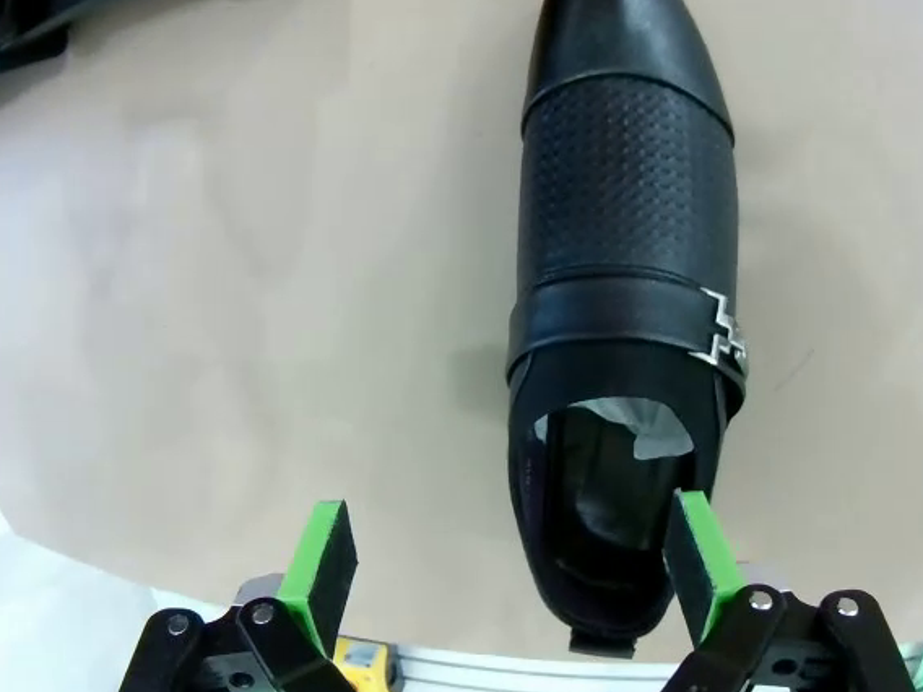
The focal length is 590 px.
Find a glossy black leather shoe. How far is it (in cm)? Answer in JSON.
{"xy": [626, 371], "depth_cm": 17.7}
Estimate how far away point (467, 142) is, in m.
0.258
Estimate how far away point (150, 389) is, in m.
0.333
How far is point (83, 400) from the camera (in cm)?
35.3
